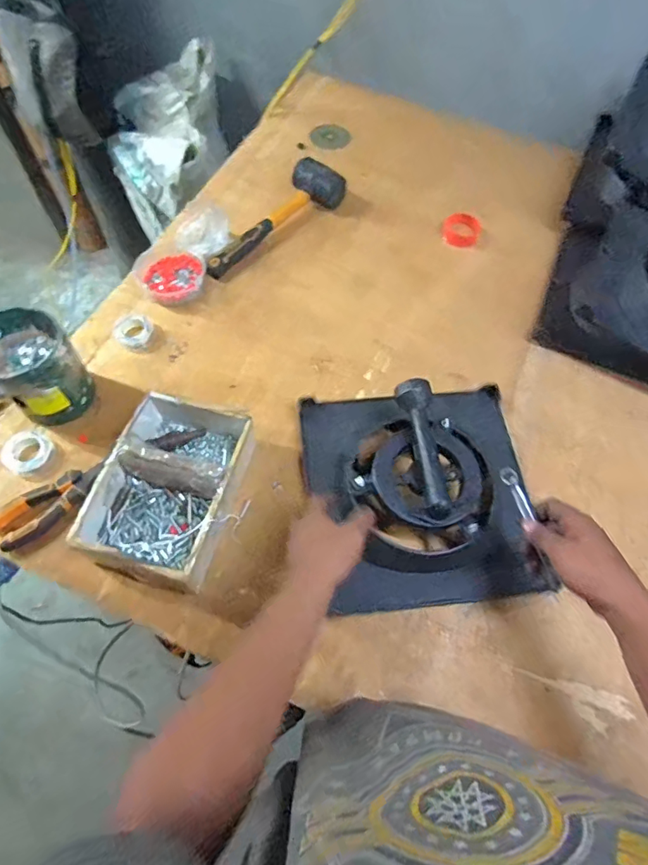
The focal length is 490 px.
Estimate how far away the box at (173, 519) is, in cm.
62.1
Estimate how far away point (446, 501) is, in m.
0.580
